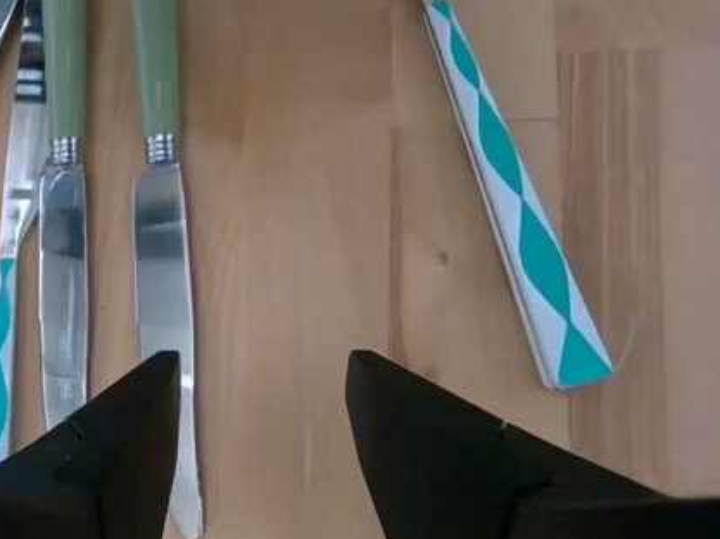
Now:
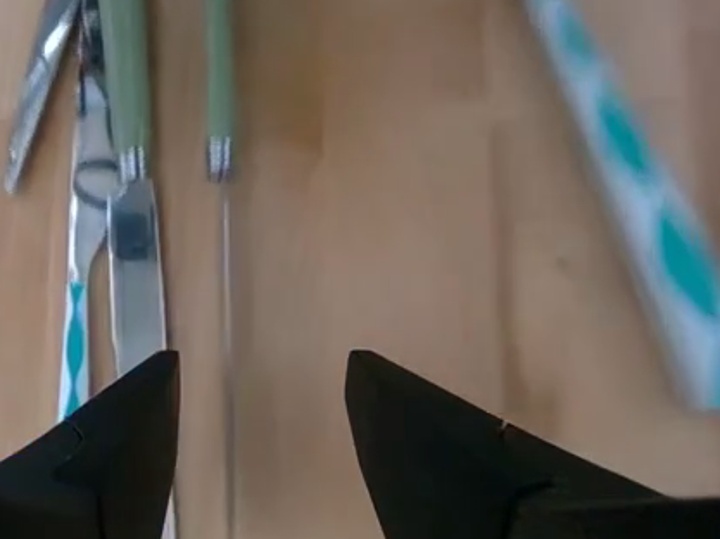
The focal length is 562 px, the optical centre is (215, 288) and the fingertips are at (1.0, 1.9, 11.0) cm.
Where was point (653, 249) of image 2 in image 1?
[519, 249]
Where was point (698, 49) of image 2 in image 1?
[562, 77]
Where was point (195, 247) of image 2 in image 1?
[119, 229]
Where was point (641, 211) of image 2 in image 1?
[511, 215]
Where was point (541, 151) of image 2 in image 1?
[432, 157]
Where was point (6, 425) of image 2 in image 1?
out of view
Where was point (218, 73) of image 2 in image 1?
[152, 69]
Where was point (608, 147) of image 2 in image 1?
[487, 157]
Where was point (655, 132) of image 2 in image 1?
[524, 147]
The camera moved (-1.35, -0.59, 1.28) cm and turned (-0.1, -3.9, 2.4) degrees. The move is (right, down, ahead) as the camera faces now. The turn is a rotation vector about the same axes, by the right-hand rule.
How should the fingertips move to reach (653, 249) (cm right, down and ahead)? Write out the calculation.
In image 1: (519, 249)
Lens distortion: small
Corrected for the turn = (519, 249) rotated by (0.1, 3.9, -2.4) degrees = (568, 232)
Disparity in x = 568 - 653 = -85 px
Pixels from centre = 568 - 215 = 353 px
Depth = (focal length × move right - pixels from centre × move ahead) / disparity = (562 × (-1.35) - 353 × 1.28) / (-85) = (-758.7 - 451.84) / (-85) = -1210.54 / (-85) = 14.2 cm
Right of the camera = (x - centre x) × depth / focal length = (653 - 215) × 14.2 / 562 = 11.1 cm
Down from the camera = (y - centre y) × depth / focal length = (249 - 288) × 14.2 / 562 = -1.0 cm
From the fingertips = (right, down, depth) - fingertips = (11.1, -1.0, 14.2) - (1.0, 1.9, 11.0) = (10.1, -2.9, 3.2) cm
Would the fingertips close on that exact spot? no
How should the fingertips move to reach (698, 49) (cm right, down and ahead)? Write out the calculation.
In image 1: (562, 77)
Lens distortion: small
Corrected for the turn = (562, 77) rotated by (0.1, 3.9, -2.4) degrees = (608, 50)
Disparity in x = 608 - 698 = -90 px
Pixels from centre = 608 - 215 = 393 px
Depth = (focal length × move right - pixels from centre × move ahead) / disparity = (562 × (-1.35) - 393 × 1.28) / (-90) = (-758.7 - 503.04) / (-90) = -1261.74 / (-90) = 14.0 cm
Right of the camera ≈ 12.2 cm
Down from the camera ≈ -6.0 cm
From the fingertips = (right, down, depth) - fingertips = (12.2, -6.0, 14.0) - (1.0, 1.9, 11.0) = (11.2, -7.9, 3.0) cm
Would the fingertips close on that exact spot? no
